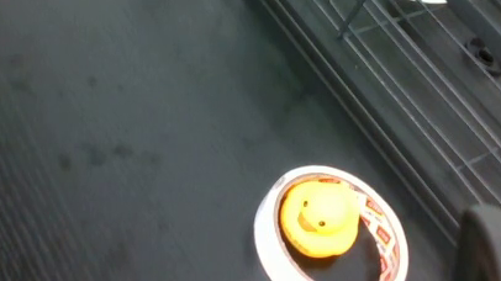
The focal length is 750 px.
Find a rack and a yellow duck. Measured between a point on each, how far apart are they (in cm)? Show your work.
Rack: pixel (481, 94), depth ~ 60.0 cm
Yellow duck: pixel (320, 211), depth ~ 44.1 cm
Offset across the image ~ 16.3 cm
Depth offset = 60.0 - 44.1 = 15.9 cm
Distance = sqrt(offset across the image**2 + depth offset**2) = sqrt(16.3**2 + 15.9**2) = 22.8 cm
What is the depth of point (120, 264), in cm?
41.1
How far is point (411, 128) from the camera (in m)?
0.542
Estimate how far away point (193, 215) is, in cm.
44.6
